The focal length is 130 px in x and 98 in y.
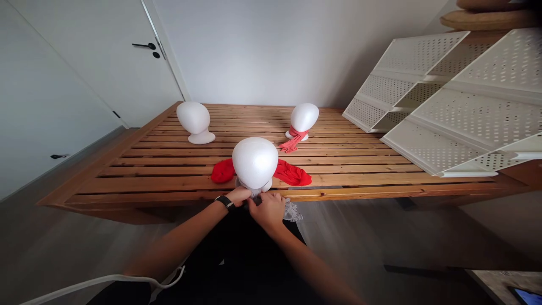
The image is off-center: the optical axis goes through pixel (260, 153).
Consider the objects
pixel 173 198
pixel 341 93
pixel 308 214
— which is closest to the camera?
pixel 173 198

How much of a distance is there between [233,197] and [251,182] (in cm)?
8.2

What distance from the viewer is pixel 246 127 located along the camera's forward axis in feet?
3.28

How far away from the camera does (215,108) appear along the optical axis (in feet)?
3.98

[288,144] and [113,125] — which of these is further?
[113,125]

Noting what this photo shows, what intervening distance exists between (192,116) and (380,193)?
1.04 meters

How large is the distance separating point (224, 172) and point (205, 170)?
0.361 ft

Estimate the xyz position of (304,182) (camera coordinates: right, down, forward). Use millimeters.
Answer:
(199, 176, 593)

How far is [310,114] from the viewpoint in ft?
2.46

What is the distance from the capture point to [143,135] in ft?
2.82

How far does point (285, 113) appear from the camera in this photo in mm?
1280

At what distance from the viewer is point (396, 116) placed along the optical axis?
1.17 m

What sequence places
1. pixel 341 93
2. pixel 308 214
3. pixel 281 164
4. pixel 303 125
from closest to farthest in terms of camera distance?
pixel 281 164 → pixel 303 125 → pixel 308 214 → pixel 341 93

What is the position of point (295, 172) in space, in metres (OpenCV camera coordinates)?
(0.167, 0.120, 0.622)

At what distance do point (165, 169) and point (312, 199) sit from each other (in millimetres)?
719

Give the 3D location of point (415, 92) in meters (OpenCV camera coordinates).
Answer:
(1.149, -0.588, 0.968)

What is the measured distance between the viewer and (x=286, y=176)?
0.61 meters

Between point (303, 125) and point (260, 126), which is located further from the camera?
point (260, 126)

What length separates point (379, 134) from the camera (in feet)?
3.50

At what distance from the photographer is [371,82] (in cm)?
99.0

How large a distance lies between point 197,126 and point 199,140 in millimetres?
135

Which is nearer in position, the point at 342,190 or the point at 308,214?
the point at 342,190

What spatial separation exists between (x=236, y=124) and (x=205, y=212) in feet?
2.69
